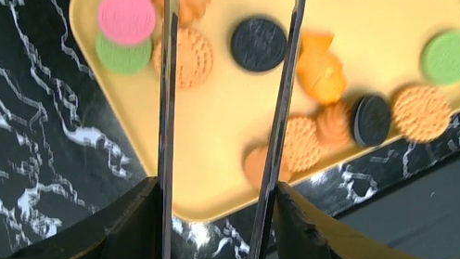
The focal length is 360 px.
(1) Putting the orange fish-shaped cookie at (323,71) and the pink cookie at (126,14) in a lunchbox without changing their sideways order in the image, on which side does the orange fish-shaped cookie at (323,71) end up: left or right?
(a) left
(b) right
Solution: b
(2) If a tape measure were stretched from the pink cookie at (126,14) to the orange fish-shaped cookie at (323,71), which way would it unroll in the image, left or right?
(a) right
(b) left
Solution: a
